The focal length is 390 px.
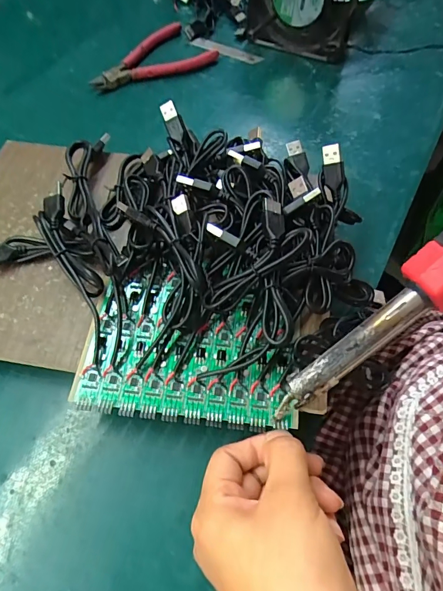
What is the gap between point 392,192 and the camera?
0.37 m

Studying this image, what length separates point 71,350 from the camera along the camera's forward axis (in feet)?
0.86

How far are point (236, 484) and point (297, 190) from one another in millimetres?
194

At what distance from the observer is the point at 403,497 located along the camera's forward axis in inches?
11.31

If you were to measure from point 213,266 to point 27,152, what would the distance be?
0.715ft

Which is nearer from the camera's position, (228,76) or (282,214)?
(282,214)

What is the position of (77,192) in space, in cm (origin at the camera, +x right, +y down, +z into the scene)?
(-11.6, -8.3, 31.7)

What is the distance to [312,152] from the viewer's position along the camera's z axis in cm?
39.8

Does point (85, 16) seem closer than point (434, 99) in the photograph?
No

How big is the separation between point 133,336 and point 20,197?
0.17 metres

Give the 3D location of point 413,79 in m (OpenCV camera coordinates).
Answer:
(0.226, -0.254, 0.462)

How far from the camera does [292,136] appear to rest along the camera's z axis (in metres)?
0.42

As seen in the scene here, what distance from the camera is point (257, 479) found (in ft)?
0.76

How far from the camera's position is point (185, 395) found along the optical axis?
0.25m

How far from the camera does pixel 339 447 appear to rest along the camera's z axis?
410mm

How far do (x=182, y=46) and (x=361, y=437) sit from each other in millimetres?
497

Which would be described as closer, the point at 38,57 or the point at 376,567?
the point at 376,567

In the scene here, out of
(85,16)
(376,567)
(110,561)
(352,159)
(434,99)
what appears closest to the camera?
(110,561)

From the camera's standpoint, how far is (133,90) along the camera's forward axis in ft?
1.46

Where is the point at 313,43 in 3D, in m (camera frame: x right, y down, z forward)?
(0.111, -0.304, 0.474)

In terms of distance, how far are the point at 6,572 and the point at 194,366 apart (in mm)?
158

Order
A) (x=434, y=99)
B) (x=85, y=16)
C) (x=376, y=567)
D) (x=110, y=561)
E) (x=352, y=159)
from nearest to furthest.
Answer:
1. (x=110, y=561)
2. (x=376, y=567)
3. (x=352, y=159)
4. (x=434, y=99)
5. (x=85, y=16)

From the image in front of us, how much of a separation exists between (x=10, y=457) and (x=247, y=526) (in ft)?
0.56
